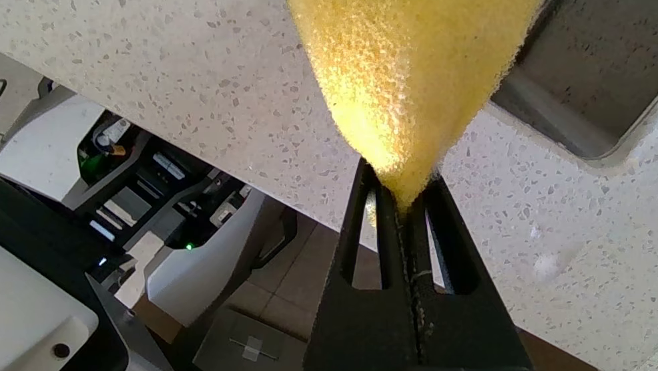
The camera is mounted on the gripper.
> Is point (61, 229) nearer to the point the photo was taken from than point (528, 307)?
no
> What's the range from the camera to point (197, 194) in mm? No need to be exact. Say it as you would aloud.
nine hundred seventy millimetres
> Which is closest to the camera between point (150, 104) and point (199, 190)?
point (150, 104)
> From this vantage point, how far off is point (544, 190) in mm? No need to be exact. Say it as you would aloud.
two hundred twenty-two millimetres
